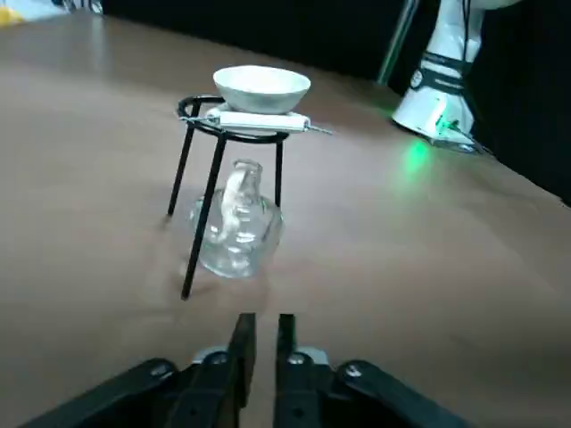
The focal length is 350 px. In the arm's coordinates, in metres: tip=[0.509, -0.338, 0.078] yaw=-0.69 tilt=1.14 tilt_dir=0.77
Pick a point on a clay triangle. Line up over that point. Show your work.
Clay triangle: pixel (260, 122)
Where the gripper would land: (241, 418)
Error right in the picture ≈ -0.023 m (measured in the arm's xy plane; from this camera angle, the point appears right of the landing spot)
Error up in the picture ≈ 0.119 m
Picture right, in the arm's axes = (cos(yaw), sin(yaw)) = (cos(-0.69), sin(-0.69)) = (0.771, -0.637)
Picture up, in the arm's axes = (-sin(yaw), cos(yaw)) = (0.637, 0.771)
Move = error right · picture right + error up · picture up = -0.023 · (0.771, -0.637) + 0.119 · (0.637, 0.771) = (0.058, 0.106) m
Goal = tip + move = (0.509, -0.338) + (0.058, 0.106) = (0.567, -0.232) m
Length of the move = √(0.058² + 0.106²) = 0.121 m
Lined up to begin with (within 0.02 m)? 0.121 ≥ 0.02, so no
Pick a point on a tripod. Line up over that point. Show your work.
Tripod: pixel (207, 200)
Where the gripper would land: (241, 418)
Error right in the picture ≈ -0.047 m
Error up in the picture ≈ 0.098 m
Picture right, in the arm's axes = (cos(yaw), sin(yaw)) = (cos(-0.69), sin(-0.69)) = (0.771, -0.637)
Picture up, in the arm's axes = (-sin(yaw), cos(yaw)) = (0.637, 0.771)
Move = error right · picture right + error up · picture up = -0.047 · (0.771, -0.637) + 0.098 · (0.637, 0.771) = (0.026, 0.105) m
Goal = tip + move = (0.509, -0.338) + (0.026, 0.105) = (0.535, -0.233) m
Length of the move = √(0.026² + 0.105²) = 0.108 m
Lined up to begin with (within 0.02 m)? 0.108 ≥ 0.02, so no
